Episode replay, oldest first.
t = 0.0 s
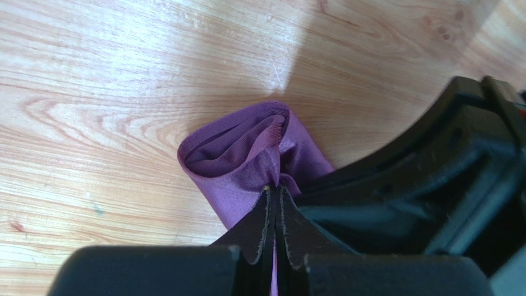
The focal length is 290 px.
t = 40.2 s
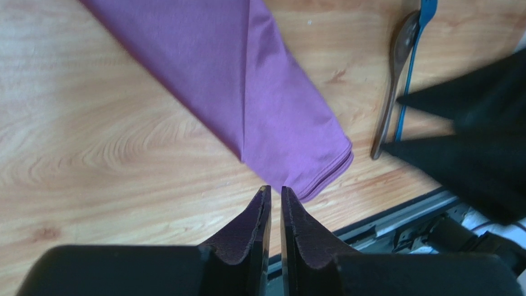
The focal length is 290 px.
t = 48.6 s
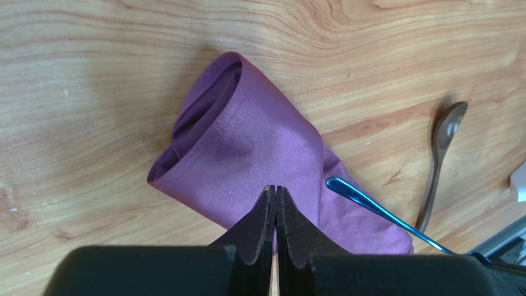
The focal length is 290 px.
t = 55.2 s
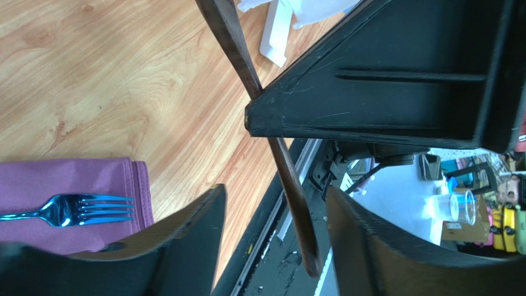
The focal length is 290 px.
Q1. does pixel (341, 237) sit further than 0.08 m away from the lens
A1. Yep.

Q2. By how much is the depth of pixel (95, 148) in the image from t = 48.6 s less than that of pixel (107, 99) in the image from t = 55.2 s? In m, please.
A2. 0.109 m.

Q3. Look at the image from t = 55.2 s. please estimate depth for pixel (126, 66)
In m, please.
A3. 0.278 m.

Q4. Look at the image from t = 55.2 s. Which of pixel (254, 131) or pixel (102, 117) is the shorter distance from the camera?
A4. Pixel (254, 131).

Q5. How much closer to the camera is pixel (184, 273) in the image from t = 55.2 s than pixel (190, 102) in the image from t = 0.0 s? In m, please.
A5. 0.069 m.

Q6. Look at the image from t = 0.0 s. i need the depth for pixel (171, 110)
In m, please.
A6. 0.155 m.

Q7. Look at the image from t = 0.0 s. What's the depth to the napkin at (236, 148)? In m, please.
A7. 0.155 m.

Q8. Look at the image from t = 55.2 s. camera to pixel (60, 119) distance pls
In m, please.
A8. 0.238 m.

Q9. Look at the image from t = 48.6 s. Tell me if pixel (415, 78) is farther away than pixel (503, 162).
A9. Nope.

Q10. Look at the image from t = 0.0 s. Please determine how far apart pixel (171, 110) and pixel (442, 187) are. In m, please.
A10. 0.127 m.

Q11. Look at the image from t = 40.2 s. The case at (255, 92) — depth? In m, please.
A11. 0.223 m.

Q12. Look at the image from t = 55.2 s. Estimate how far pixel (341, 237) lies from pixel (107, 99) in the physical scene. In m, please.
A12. 0.237 m.

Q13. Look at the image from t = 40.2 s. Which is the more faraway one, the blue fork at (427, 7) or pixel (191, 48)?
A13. The blue fork at (427, 7).

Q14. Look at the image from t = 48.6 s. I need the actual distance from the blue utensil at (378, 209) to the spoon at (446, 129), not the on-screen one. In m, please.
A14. 0.101 m.

